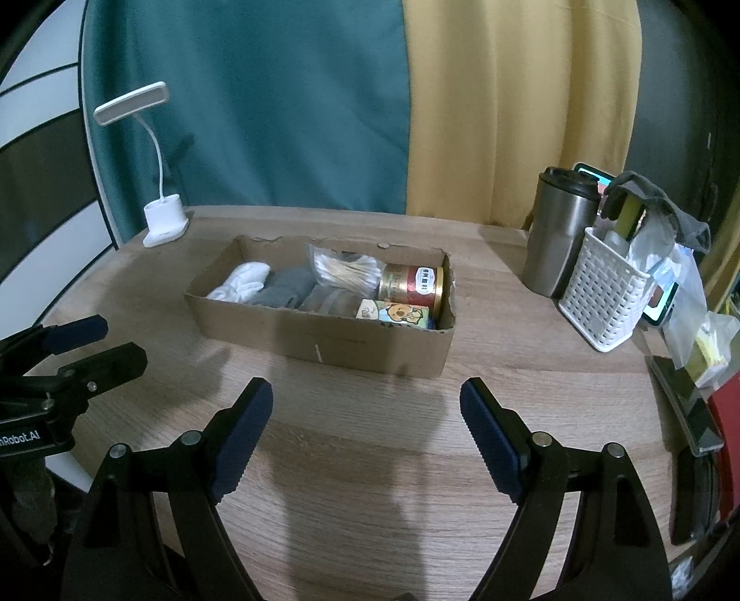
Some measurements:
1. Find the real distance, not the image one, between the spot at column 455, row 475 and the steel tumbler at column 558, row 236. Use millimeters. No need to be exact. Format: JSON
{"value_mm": 288}
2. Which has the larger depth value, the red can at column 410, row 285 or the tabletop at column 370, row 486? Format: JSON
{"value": "red can"}
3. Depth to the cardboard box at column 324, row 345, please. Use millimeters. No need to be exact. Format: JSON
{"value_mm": 240}
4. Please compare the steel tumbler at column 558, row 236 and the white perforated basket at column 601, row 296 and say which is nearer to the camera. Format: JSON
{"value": "white perforated basket"}
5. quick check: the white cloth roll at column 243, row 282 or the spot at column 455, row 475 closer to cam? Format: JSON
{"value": "spot at column 455, row 475"}
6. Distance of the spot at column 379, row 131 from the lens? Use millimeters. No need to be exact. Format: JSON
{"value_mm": 434}
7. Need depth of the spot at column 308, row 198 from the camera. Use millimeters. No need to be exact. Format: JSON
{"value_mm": 558}
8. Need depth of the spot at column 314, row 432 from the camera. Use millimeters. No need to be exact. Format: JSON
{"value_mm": 215}
